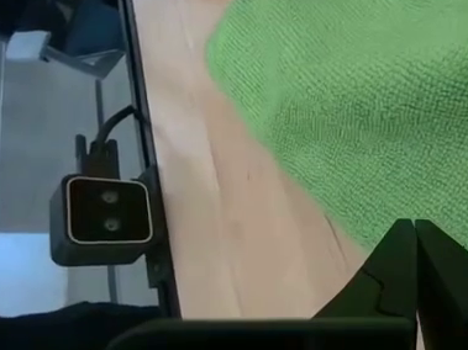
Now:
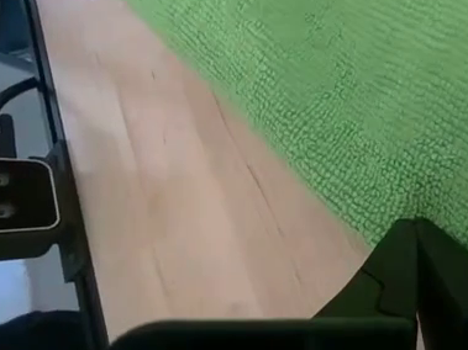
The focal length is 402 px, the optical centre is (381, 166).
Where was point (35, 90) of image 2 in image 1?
[132, 117]
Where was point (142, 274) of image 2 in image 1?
[220, 288]
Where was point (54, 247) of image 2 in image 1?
[142, 257]
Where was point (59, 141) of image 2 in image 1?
[151, 164]
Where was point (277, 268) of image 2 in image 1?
hidden
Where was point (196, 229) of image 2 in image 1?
[272, 257]
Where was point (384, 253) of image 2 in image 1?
on the gripper
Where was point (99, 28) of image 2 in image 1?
[194, 72]
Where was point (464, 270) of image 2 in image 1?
on the gripper
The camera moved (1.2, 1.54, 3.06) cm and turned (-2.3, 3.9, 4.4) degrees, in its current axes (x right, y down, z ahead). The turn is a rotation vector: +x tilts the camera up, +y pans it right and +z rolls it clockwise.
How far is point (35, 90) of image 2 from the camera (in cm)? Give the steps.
Same point in image 1: (132, 117)
Lens distortion: too large to triangulate
Depth ≈ 25.9 cm
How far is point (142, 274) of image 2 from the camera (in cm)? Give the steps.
Same point in image 1: (220, 288)
Lens distortion: small
With the camera's turn undone = (220, 288) rotated by (2.3, -3.9, -4.4) degrees = (199, 287)
Shift in x = 199 − 142 = 57 px
Pixels from centre = 199 − 381 = -182 px
Depth = (focal length × move right − pixels from centre × move ahead) ÷ shift = (402 × 1.2 − (-182) × 3.06) ÷ 57 = (482.4 − (-556.92)) ÷ 57 = 1039.32 ÷ 57 = 18.2 cm
